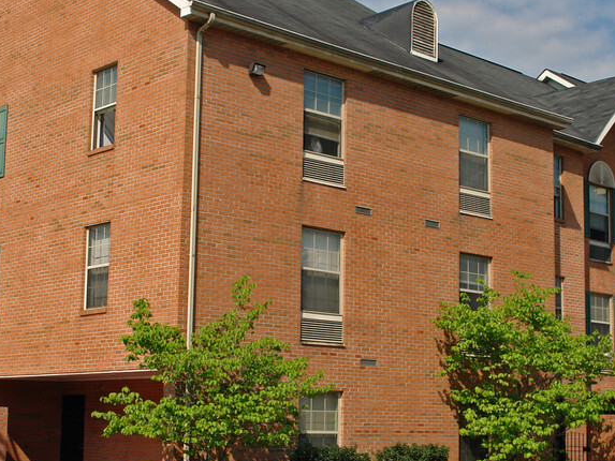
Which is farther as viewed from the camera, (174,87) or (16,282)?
(16,282)

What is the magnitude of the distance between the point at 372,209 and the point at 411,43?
5.03 m

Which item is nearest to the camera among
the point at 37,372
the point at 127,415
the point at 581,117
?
the point at 127,415

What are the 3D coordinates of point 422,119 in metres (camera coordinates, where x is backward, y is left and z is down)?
(-22.65, -2.47, -2.38)

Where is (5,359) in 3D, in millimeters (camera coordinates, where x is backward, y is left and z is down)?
(-22582, 6201, 2675)

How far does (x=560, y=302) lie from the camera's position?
1004 inches

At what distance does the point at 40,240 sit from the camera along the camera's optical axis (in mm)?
22131

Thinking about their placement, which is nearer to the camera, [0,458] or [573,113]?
[0,458]

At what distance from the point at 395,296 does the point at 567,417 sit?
4.43 m

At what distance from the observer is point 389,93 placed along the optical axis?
22.1 m

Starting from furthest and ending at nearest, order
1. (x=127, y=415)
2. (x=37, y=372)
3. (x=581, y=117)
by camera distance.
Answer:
(x=581, y=117) > (x=37, y=372) > (x=127, y=415)

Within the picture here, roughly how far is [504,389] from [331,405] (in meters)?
4.42

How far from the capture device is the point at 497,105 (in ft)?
78.1

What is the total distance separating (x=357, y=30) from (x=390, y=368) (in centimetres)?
795

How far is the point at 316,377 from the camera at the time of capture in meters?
18.2

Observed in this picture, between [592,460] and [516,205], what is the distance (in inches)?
241

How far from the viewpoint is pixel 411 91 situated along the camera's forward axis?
22.5m

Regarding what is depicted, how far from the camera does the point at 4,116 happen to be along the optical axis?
948 inches

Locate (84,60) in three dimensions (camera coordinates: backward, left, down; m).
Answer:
(-21.90, 4.47, -3.43)

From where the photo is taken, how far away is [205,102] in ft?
62.6

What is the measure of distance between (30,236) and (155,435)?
7007 millimetres

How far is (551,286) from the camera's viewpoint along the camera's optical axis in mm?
24780

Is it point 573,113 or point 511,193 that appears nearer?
point 511,193
